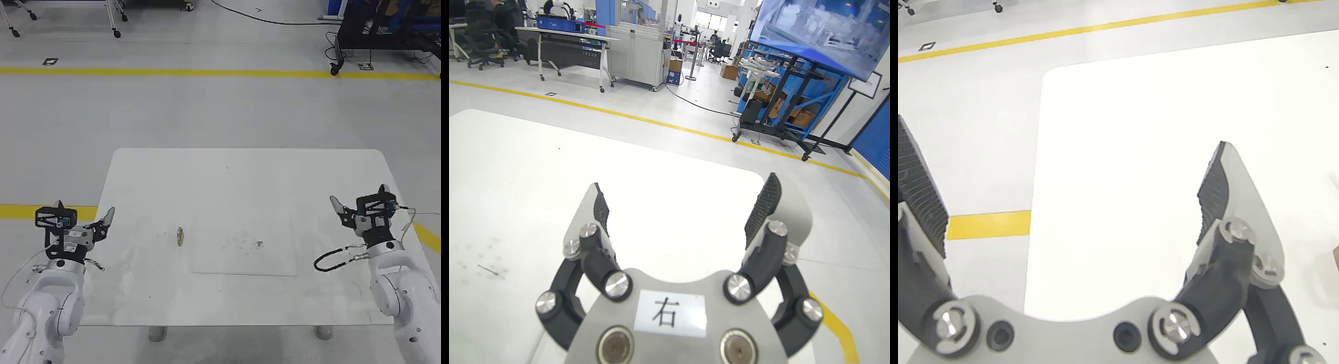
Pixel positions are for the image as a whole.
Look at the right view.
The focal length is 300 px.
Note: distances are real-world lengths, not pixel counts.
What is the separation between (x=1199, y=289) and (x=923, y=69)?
2.335 meters

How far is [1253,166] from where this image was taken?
35.3 cm

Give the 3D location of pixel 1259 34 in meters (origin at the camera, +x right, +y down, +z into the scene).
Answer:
(0.827, -0.855, 1.760)

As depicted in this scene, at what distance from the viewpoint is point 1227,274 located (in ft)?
0.275

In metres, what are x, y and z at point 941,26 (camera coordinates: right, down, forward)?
(-1.506, -1.321, 2.203)

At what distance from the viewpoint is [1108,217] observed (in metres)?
0.326

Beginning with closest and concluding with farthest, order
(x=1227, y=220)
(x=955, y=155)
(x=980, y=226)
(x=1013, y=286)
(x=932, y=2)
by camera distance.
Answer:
(x=1227, y=220), (x=1013, y=286), (x=980, y=226), (x=955, y=155), (x=932, y=2)

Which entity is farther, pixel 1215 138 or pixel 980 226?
pixel 980 226

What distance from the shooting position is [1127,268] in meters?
0.298

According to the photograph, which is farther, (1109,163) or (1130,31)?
(1130,31)

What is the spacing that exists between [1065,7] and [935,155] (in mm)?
1594

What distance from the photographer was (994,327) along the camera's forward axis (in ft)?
0.208

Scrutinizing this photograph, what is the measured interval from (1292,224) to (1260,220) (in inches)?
9.66

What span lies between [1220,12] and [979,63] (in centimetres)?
163.9

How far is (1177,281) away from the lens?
0.954ft

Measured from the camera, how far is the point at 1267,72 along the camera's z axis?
440 mm

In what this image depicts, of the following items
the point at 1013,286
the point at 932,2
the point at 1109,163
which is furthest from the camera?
the point at 932,2

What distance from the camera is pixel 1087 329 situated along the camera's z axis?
0.065 metres

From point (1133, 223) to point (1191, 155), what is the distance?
10.9 centimetres

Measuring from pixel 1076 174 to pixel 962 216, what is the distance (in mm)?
977

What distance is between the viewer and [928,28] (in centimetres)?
219.9

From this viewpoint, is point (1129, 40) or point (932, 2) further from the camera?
point (932, 2)

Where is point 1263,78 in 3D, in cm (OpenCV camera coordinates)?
(20.3, -14.5, 43.5)
